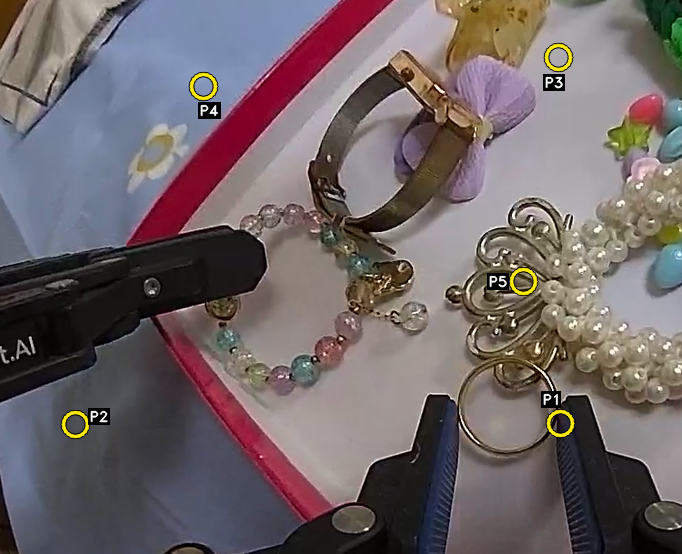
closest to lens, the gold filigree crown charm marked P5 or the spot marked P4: gold filigree crown charm marked P5
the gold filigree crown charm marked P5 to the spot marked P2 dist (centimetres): 21.1
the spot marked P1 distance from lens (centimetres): 11.1
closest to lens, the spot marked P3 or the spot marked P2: spot marked P3
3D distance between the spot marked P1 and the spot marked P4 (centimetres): 26.7
